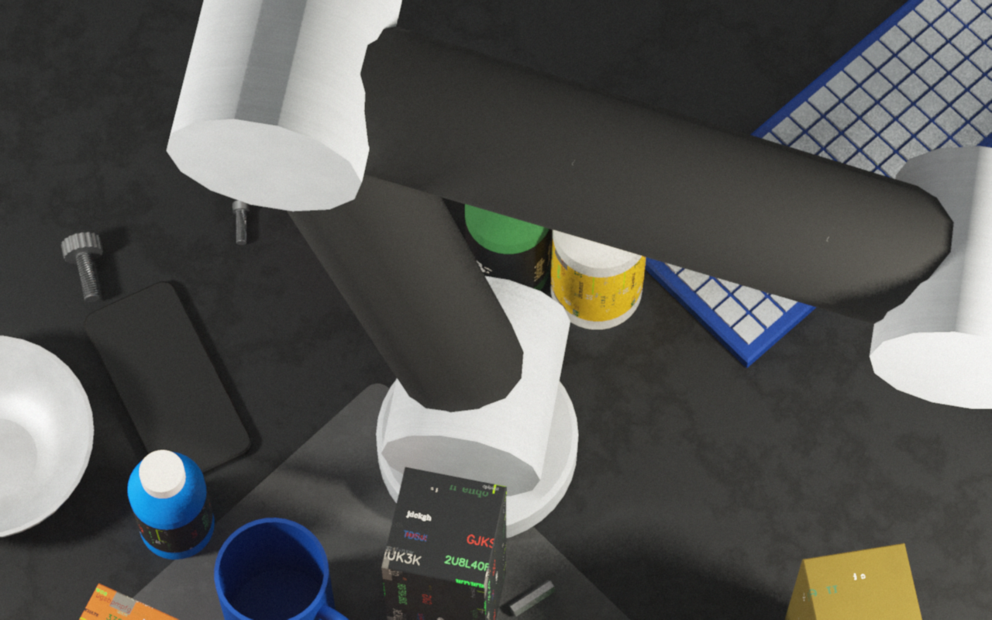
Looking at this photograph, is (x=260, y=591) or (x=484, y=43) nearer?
(x=260, y=591)

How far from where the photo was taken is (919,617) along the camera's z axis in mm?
1937

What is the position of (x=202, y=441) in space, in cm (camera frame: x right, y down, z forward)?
(-21.0, 9.4, 218.6)

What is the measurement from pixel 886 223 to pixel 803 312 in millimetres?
496

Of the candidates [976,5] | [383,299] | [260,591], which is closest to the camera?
[383,299]

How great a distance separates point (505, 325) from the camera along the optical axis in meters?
1.995

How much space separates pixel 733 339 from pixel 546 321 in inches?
8.02

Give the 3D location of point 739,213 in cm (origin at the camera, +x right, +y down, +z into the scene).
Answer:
(13.6, -5.4, 170.8)

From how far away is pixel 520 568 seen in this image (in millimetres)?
2157

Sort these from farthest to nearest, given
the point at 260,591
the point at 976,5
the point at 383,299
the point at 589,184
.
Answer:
the point at 976,5, the point at 260,591, the point at 383,299, the point at 589,184

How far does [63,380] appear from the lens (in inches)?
85.58

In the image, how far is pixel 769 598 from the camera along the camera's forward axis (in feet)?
7.049

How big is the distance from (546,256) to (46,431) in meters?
0.380

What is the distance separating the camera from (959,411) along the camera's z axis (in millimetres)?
2204

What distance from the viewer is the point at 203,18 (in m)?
1.679

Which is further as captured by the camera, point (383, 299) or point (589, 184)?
point (383, 299)

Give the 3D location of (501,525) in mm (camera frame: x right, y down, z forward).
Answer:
(4, 141, 2013)

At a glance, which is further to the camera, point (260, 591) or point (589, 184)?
point (260, 591)

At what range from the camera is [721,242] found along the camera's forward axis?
1.713m

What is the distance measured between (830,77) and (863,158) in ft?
0.236

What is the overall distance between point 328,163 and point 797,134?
0.694m

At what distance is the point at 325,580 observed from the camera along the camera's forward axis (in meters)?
2.044
